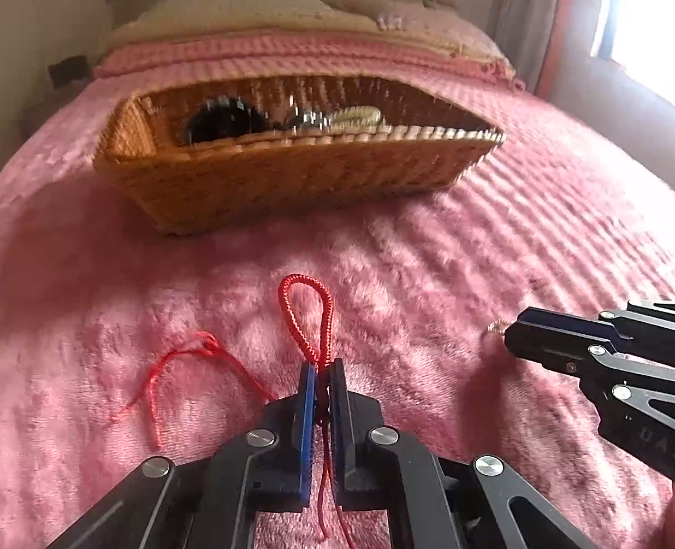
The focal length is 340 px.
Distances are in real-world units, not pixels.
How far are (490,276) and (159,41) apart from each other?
111.3 centimetres

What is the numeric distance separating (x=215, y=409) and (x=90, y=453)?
0.190 ft

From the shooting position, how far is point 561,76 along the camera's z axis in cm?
149.7

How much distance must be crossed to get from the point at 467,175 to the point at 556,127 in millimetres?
668

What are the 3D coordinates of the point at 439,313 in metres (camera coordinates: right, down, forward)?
(0.054, 0.020, 0.170)

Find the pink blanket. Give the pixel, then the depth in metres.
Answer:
[488, 265], 0.205 metres

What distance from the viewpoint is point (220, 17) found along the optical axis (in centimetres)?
80.1

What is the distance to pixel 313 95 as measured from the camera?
308 mm

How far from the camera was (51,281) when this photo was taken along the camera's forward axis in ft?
0.478

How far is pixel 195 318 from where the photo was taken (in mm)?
147

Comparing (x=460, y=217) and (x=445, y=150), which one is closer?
(x=445, y=150)

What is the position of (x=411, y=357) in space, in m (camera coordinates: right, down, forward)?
(0.034, 0.038, 0.148)

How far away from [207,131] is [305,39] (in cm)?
96.3

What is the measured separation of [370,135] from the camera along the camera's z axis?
0.172 metres

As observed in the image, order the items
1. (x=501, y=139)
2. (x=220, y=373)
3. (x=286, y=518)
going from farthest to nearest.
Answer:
1. (x=501, y=139)
2. (x=220, y=373)
3. (x=286, y=518)

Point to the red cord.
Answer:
(308, 309)

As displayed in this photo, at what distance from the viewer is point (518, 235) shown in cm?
23.8

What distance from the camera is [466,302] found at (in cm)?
17.8

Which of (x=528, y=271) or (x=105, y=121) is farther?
(x=105, y=121)
